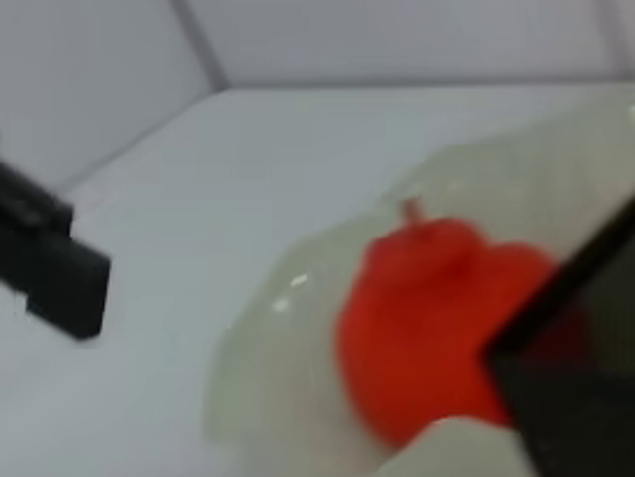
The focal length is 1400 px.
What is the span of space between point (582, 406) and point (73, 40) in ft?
2.441

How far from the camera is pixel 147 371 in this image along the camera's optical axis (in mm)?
670

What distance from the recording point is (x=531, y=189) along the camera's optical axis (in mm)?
554

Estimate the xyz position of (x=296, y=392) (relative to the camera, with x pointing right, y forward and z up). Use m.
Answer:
(-0.008, 0.525, -0.058)

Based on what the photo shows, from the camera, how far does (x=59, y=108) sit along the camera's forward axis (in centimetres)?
99.0

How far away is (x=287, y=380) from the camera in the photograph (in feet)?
1.729

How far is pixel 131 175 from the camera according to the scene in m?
0.963

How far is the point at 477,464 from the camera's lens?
409 millimetres

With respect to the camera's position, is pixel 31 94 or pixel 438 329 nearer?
pixel 438 329

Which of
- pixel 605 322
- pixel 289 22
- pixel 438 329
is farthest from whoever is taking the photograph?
pixel 289 22

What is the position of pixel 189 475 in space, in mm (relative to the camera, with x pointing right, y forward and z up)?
(-52, 564, -96)

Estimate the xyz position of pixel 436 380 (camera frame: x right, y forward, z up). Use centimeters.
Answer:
(3.9, 46.9, -4.7)

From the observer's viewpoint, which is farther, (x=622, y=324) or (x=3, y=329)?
(x=3, y=329)

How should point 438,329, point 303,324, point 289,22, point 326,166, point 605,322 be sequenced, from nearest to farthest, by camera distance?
point 605,322 → point 438,329 → point 303,324 → point 326,166 → point 289,22

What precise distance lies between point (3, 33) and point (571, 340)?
0.703 meters

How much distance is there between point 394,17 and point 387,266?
1.251ft

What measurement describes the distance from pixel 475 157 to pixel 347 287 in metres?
0.076

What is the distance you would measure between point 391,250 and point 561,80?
305mm

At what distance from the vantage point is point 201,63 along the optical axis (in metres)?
1.041

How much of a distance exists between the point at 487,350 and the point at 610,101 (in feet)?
0.851

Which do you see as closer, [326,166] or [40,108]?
[326,166]

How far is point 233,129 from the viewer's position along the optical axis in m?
0.949

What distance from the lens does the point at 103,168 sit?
1.003 metres
